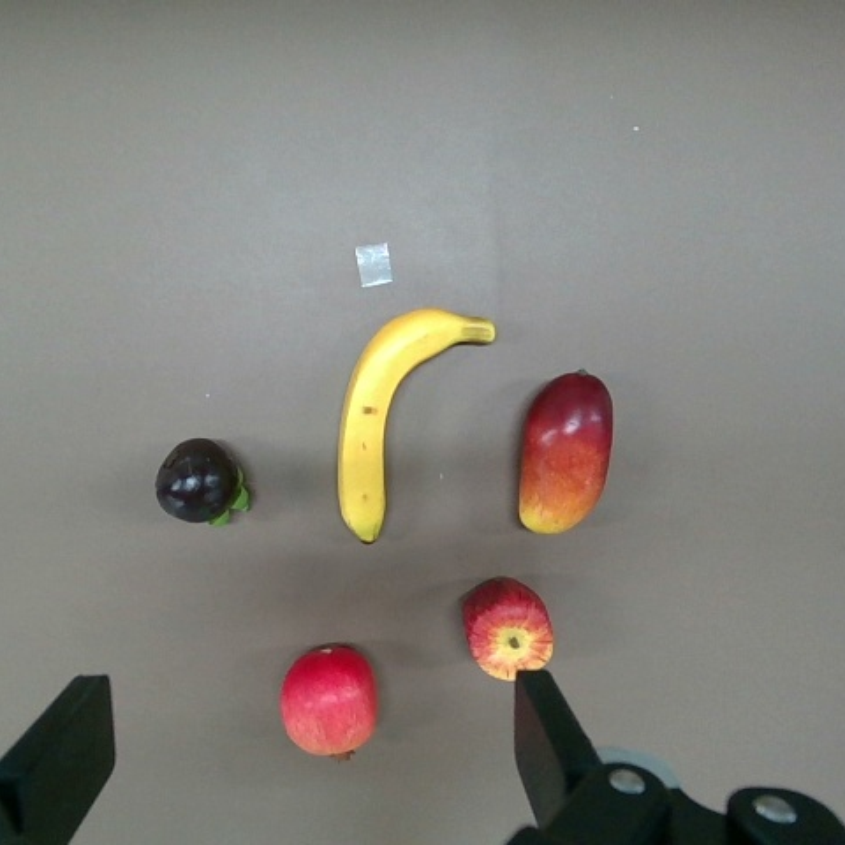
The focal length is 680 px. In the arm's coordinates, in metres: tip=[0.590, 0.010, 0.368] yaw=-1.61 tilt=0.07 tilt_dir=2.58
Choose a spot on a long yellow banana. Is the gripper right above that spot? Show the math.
Long yellow banana: at (374, 412)
Where the gripper would land: (364, 445)
Offset right in the image ~ 0.008 m
Offset up in the image ~ 0.023 m
Image right, in the arm's axes = (cos(yaw), sin(yaw)) = (cos(-1.61), sin(-1.61)) = (-0.039, -0.999)
Image up, in the arm's axes = (-sin(yaw), cos(yaw)) = (0.999, -0.039)
Move = offset right * image right + offset up * image up = 0.008 * (-0.039, -0.999) + 0.023 * (0.999, -0.039) = (0.023, -0.009) m
New position = tip + move = (0.590, 0.010) + (0.023, -0.009) = (0.613, 0.001) m
Length of the move = sqrt(0.023**2 + (-0.009)**2) = 0.025 m
Lined up (within 0.02 m)? 0.025 >= 0.02, so no
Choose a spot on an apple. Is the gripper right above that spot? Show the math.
Apple: at (507, 625)
Where the gripper would land: (364, 445)
Offset right in the image ~ 0.103 m
Offset up in the image ~ -0.131 m
Image right, in the arm's axes = (cos(yaw), sin(yaw)) = (cos(-1.61), sin(-1.61)) = (-0.039, -0.999)
Image up, in the arm's axes = (-sin(yaw), cos(yaw)) = (0.999, -0.039)
Move = offset right * image right + offset up * image up = 0.103 * (-0.039, -0.999) + (-0.131) * (0.999, -0.039) = (-0.135, -0.098) m
New position = tip + move = (0.590, 0.010) + (-0.135, -0.098) = (0.455, -0.088) m
Length of the move = sqrt((-0.135)**2 + (-0.098)**2) = 0.167 m
Lined up (within 0.02 m)? 0.167 >= 0.02, so no
